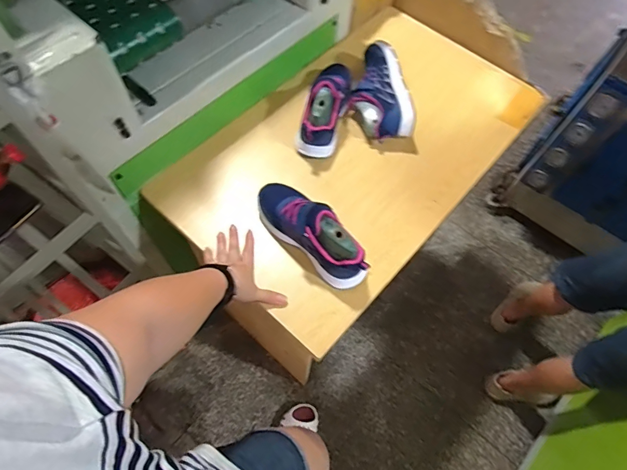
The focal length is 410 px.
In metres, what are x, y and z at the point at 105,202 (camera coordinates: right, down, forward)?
(-0.370, -0.058, 0.726)

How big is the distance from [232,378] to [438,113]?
1.025 metres

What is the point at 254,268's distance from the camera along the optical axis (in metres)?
0.733

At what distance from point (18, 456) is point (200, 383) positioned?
4.062ft

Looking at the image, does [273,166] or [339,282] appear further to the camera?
[273,166]

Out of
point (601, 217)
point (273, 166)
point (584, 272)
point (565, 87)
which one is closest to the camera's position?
point (273, 166)

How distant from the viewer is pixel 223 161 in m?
0.823

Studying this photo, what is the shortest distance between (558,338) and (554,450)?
468 millimetres

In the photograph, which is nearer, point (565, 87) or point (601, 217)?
point (601, 217)

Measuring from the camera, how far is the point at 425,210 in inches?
31.31

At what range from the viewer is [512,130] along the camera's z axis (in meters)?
0.895

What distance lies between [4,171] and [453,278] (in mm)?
1450

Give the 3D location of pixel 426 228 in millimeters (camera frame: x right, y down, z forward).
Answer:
(216, -12, 779)

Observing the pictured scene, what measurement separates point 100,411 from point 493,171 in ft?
5.828

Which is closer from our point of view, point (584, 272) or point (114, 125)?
point (114, 125)

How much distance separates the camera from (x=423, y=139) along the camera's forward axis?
0.880m

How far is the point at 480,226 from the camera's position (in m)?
1.679

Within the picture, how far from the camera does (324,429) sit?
1.301m

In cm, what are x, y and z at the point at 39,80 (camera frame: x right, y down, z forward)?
(-34.7, -19.6, 51.6)

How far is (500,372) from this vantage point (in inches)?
53.55

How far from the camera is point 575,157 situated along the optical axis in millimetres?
1300

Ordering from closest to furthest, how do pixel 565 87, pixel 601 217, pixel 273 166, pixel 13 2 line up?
pixel 13 2
pixel 273 166
pixel 601 217
pixel 565 87

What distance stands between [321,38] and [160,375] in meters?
1.120
